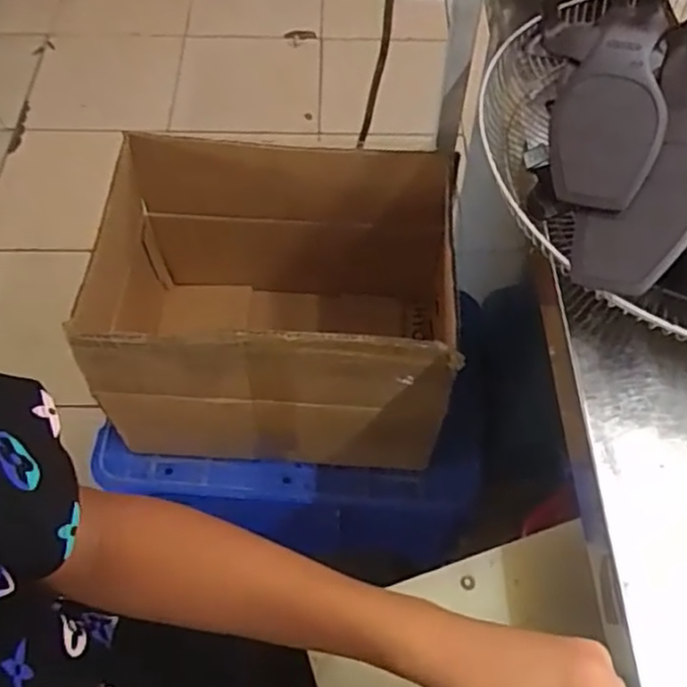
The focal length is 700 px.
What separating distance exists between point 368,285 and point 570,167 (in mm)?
638

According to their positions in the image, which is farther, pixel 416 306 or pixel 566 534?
pixel 416 306

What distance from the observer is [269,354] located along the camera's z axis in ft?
2.562

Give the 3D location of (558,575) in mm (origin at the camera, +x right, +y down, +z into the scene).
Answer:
(178, 192, 577)

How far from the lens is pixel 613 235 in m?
0.495

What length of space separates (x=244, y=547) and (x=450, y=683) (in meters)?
0.147

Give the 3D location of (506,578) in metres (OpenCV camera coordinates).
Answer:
(0.137, 0.198, 0.585)

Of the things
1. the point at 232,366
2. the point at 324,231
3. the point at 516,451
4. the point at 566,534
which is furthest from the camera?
the point at 516,451

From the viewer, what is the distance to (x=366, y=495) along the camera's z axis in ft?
3.330

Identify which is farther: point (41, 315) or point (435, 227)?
point (41, 315)

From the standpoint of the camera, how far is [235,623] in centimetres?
42.4

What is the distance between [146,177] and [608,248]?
69.5 cm

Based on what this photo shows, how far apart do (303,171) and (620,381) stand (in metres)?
0.550

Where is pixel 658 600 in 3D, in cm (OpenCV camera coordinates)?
(21.1, 17.2, 46.7)

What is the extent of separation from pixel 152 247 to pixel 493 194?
71.8 centimetres

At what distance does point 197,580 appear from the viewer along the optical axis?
0.422 meters

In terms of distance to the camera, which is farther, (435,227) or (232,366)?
(435,227)

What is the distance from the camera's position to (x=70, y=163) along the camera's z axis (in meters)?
1.796

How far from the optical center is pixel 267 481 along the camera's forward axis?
1037mm

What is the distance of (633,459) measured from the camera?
20.22 inches

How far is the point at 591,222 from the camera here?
0.505m

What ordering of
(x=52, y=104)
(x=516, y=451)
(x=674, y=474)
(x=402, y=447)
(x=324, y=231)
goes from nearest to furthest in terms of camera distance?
1. (x=674, y=474)
2. (x=402, y=447)
3. (x=324, y=231)
4. (x=516, y=451)
5. (x=52, y=104)

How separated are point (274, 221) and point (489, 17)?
406 mm
